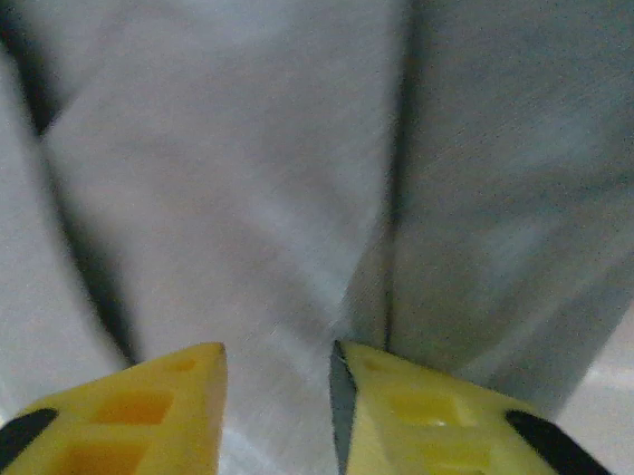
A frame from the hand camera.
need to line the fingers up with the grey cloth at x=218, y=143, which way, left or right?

left

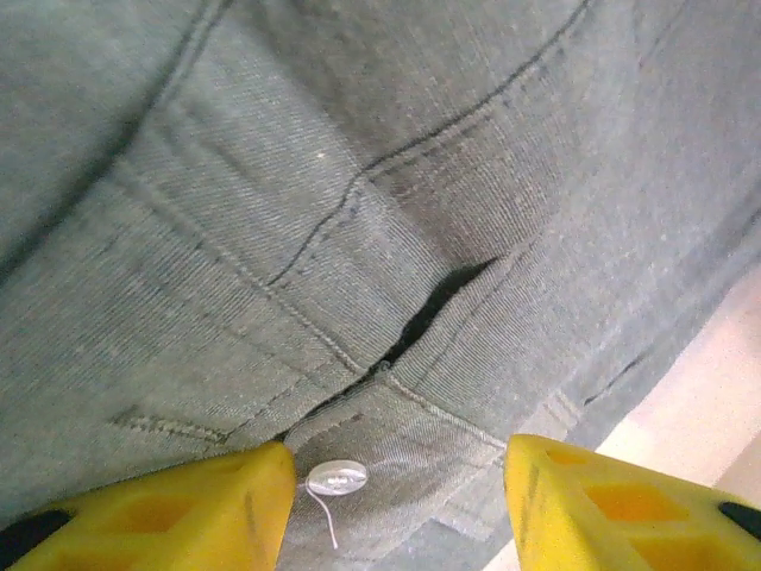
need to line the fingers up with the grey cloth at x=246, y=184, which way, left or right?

left

